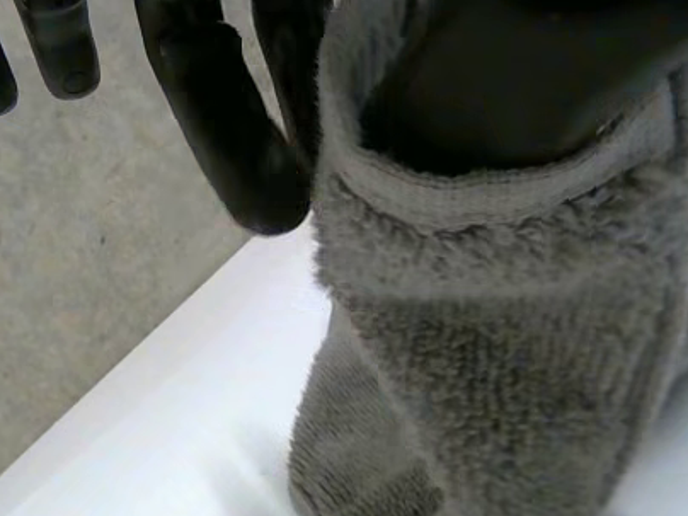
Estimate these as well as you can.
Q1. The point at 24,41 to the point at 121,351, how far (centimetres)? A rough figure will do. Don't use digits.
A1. Thirty centimetres.

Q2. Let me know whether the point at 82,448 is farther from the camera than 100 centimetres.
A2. No.

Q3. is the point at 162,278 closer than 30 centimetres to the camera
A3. No.

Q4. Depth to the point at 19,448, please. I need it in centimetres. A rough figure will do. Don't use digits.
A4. Sixty-one centimetres.

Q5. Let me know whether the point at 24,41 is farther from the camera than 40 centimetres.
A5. Yes.

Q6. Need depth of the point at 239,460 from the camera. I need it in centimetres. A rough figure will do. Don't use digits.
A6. Thirty-four centimetres.

